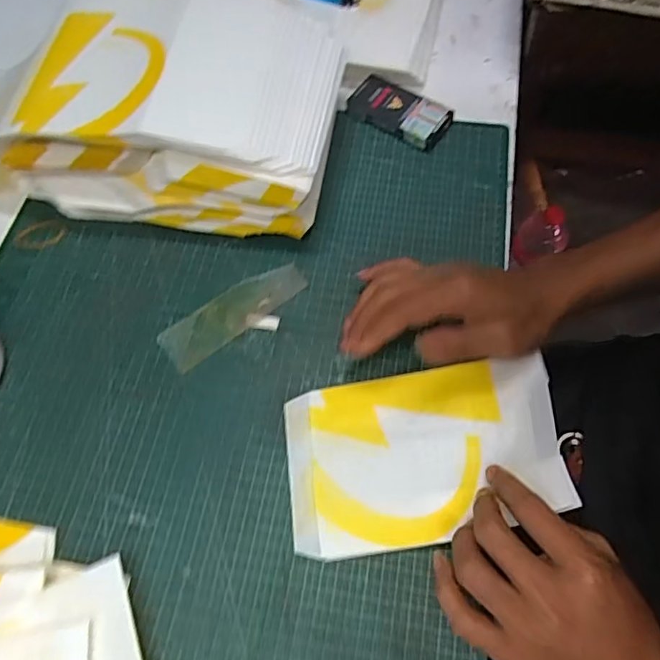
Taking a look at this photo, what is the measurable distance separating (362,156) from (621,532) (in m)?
0.381

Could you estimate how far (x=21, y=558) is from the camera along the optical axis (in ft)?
1.313

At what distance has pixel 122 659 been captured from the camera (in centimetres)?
36.2

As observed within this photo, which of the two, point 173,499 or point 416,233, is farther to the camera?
point 416,233

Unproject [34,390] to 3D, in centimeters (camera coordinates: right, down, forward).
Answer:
(-23.3, 4.5, 45.4)

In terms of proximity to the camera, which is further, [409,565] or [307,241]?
[307,241]

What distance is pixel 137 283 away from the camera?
48.2 cm

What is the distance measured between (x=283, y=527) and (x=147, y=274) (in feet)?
0.788

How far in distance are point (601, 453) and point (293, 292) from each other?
291mm

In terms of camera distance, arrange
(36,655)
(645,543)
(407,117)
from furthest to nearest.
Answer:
(407,117) → (645,543) → (36,655)

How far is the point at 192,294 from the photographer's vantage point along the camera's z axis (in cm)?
46.9

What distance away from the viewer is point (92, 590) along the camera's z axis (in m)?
0.373

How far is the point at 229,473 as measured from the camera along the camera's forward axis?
1.346ft

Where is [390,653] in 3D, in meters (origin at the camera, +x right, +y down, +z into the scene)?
(0.039, 0.198, 0.362)

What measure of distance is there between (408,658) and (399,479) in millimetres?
103

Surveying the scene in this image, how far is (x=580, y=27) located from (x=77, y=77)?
446mm

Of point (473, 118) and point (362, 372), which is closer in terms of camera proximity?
point (362, 372)

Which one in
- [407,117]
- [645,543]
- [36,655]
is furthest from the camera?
[407,117]

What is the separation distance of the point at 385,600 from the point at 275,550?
7.9 centimetres

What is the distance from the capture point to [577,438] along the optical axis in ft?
1.546

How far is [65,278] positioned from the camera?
492 mm

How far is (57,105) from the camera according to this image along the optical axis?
16.67 inches

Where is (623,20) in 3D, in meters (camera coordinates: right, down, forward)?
(0.267, -0.282, 0.453)
